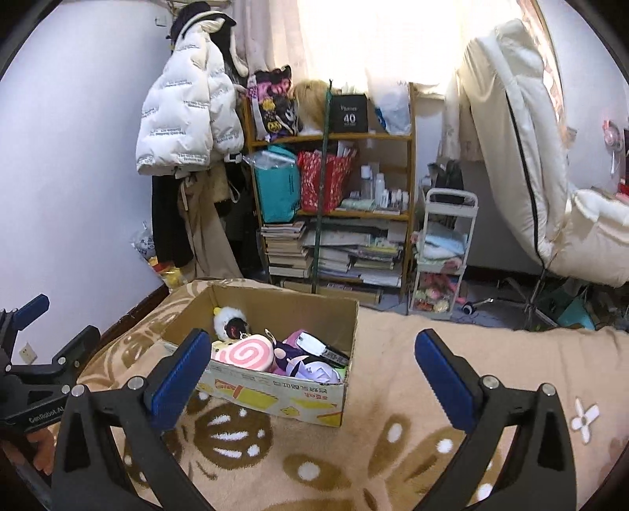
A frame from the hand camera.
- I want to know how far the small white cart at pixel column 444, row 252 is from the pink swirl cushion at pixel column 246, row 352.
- around 781 millimetres
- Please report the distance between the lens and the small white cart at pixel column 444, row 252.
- around 798 millimetres
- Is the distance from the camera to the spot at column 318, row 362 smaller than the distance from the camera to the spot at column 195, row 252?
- yep
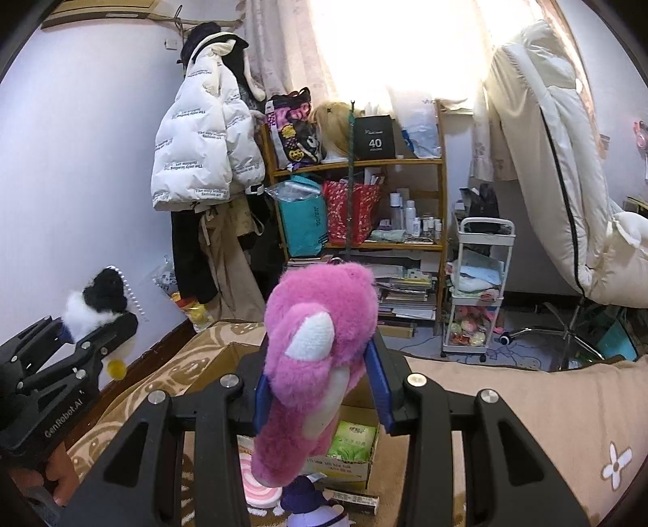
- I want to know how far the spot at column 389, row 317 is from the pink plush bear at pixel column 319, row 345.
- around 1091 millimetres
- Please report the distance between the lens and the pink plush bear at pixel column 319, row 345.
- around 75 millimetres
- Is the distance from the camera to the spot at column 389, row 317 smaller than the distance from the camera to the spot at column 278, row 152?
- nope
